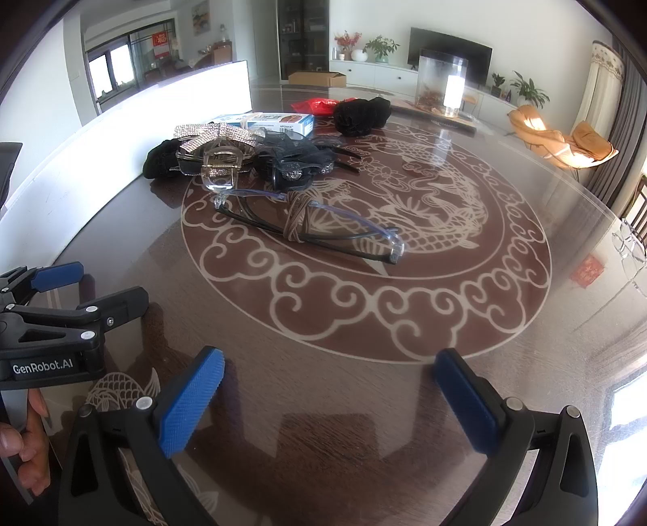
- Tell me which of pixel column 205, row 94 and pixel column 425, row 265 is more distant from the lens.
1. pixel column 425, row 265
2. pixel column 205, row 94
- 2. pixel column 205, row 94
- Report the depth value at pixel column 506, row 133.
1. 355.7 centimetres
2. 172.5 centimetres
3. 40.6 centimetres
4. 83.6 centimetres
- 2. 172.5 centimetres
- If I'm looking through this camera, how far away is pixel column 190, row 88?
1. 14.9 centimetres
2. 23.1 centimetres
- 2. 23.1 centimetres
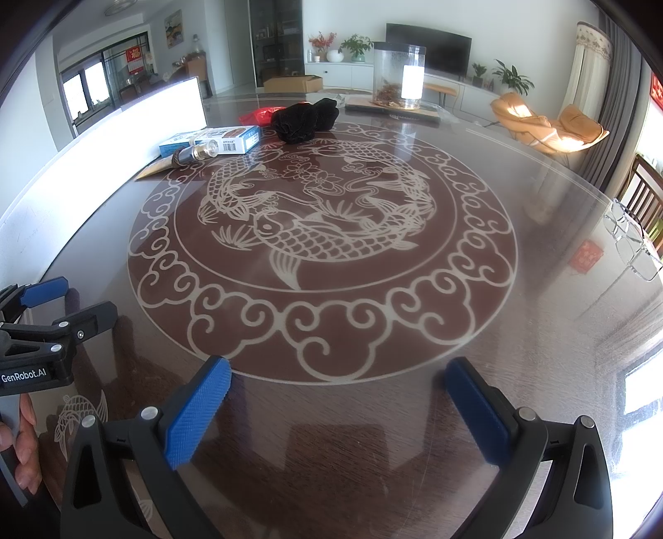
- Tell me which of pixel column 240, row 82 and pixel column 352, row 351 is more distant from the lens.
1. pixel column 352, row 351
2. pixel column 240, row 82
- 2. pixel column 240, row 82
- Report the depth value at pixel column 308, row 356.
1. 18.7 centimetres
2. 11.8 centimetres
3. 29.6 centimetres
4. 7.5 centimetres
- 2. 11.8 centimetres
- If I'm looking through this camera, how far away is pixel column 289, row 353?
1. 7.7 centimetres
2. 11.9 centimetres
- 2. 11.9 centimetres
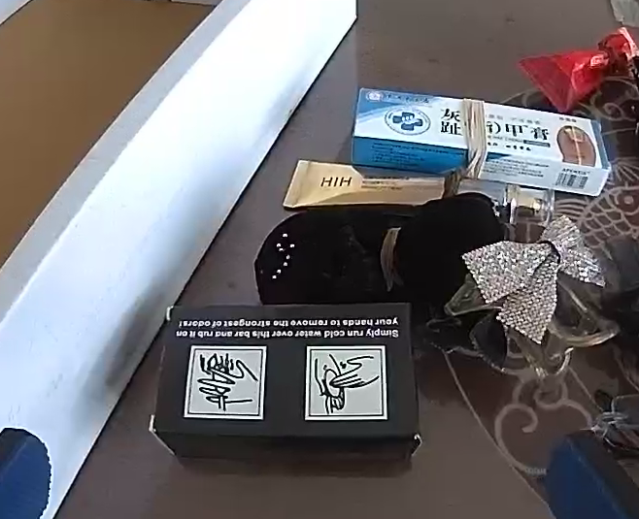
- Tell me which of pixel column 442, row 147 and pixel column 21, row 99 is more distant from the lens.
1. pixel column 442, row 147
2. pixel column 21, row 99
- 2. pixel column 21, row 99
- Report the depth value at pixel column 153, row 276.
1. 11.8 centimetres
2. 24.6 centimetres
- 2. 24.6 centimetres
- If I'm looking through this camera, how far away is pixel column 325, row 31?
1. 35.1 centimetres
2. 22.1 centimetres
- 1. 35.1 centimetres
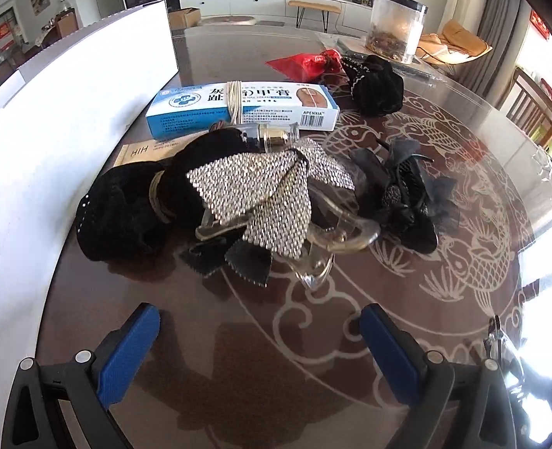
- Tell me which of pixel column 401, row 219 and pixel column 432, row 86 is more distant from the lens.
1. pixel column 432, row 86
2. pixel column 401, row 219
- 1. pixel column 432, row 86
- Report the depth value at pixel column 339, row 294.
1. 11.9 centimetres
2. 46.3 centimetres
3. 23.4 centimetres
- 1. 11.9 centimetres
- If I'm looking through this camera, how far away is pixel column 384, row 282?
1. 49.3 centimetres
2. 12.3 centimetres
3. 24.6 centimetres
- 2. 12.3 centimetres
